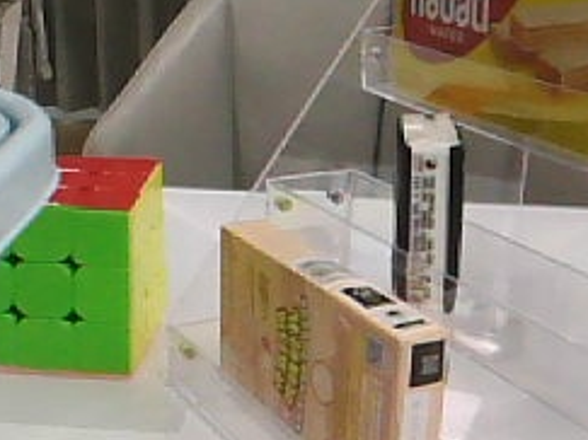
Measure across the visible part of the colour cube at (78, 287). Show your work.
Actual size ~ 11.5 cm
Edge pixels: (75, 373), (85, 158)
Apparent size = sqrt((85 - 75)**2 + (373 - 158)**2) = 215 px
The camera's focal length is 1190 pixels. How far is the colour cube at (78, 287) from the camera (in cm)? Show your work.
Distance from the camera = focal length * actual size / apparent size = 1190 * 11.5 / 215 = 63.7 cm
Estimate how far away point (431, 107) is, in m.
0.559
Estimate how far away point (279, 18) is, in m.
1.091
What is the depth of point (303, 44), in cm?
109.3
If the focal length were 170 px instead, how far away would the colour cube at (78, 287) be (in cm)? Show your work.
Distance from the camera = focal length * actual size / apparent size = 170 * 11.5 / 215 = 9.1 cm
